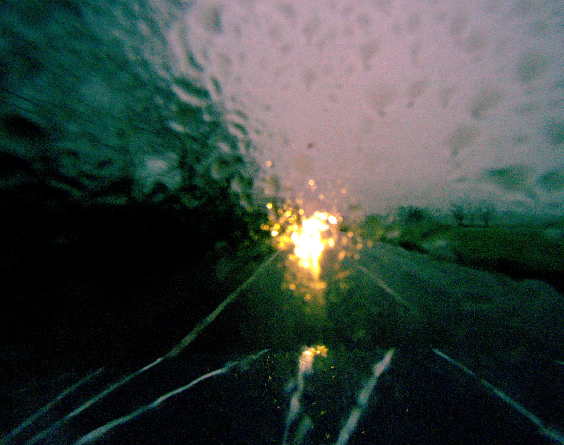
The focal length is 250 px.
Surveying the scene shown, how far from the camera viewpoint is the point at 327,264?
927 centimetres

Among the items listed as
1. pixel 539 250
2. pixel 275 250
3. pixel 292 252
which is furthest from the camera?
pixel 539 250

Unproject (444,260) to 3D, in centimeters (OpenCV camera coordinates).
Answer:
(714, 167, 1015)

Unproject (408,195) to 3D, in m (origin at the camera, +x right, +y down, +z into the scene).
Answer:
(1.26, -0.28, 2.35)

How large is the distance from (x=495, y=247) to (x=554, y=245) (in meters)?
9.23

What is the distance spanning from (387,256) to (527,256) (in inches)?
662

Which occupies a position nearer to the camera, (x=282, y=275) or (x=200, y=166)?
(x=282, y=275)

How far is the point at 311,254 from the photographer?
12.2 meters

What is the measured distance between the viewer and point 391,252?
12481mm

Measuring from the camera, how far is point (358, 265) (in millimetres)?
8733

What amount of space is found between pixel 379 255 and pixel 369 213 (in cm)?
947

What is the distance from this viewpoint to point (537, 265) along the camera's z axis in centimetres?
1453

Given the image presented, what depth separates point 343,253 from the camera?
11915mm

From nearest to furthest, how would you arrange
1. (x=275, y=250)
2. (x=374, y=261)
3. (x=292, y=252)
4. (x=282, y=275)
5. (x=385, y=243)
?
(x=282, y=275)
(x=374, y=261)
(x=292, y=252)
(x=275, y=250)
(x=385, y=243)

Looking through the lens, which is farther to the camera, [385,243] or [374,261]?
[385,243]

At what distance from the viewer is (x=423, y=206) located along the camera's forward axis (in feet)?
7.66

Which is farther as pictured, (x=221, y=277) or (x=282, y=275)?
(x=221, y=277)

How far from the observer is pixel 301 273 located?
798 centimetres

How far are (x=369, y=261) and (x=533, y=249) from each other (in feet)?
82.9

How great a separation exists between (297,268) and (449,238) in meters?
37.2

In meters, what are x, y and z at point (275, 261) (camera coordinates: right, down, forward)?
(-0.27, 1.68, 10.62)

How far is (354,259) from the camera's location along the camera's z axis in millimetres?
9922

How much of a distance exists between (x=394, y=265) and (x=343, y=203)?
23.9 ft
